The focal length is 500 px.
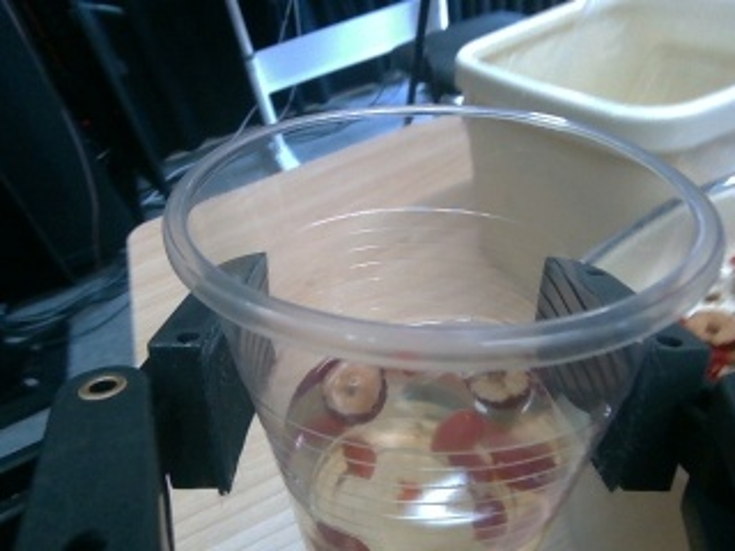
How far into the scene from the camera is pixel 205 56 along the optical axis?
6.293ft

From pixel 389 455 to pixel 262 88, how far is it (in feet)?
6.404

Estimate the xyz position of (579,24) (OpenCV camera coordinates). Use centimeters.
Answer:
(14.3, -17.0, 33.6)

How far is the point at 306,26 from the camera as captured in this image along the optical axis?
201.5cm

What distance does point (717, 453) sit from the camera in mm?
66

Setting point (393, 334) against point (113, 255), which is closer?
point (393, 334)

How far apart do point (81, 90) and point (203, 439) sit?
66.62 inches

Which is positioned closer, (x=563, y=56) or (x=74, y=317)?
(x=563, y=56)

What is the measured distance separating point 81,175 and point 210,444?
1.439 meters

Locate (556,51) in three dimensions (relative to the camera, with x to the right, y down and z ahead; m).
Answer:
(0.130, -0.153, 0.342)

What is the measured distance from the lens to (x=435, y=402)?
0.067 m

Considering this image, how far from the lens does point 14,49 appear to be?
1089mm

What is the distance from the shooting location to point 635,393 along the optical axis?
0.074m

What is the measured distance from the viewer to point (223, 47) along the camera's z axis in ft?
6.276

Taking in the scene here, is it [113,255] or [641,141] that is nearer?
[641,141]

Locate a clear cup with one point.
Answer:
(442, 334)

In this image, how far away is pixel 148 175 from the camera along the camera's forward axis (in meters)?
1.560

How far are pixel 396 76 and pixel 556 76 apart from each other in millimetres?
2103
